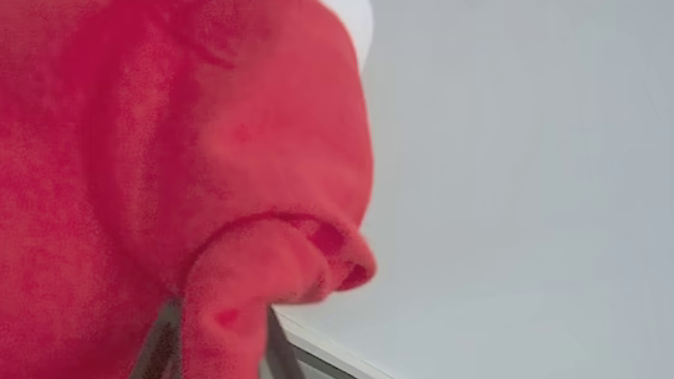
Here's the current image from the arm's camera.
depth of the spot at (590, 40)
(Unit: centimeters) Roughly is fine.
38
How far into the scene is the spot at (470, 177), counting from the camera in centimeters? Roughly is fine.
46
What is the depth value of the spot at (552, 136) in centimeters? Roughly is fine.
43
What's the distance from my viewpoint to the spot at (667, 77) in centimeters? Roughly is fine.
39
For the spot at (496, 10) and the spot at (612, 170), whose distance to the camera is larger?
spot at (612, 170)
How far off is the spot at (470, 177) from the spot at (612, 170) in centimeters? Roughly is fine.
9
